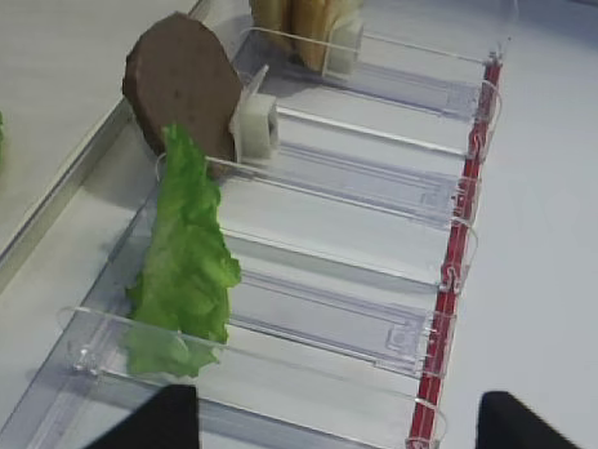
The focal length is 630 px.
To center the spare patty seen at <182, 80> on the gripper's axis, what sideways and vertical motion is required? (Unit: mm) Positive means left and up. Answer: (89, 47)
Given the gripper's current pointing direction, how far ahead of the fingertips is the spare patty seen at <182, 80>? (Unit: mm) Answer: 266
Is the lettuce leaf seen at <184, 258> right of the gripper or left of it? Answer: left
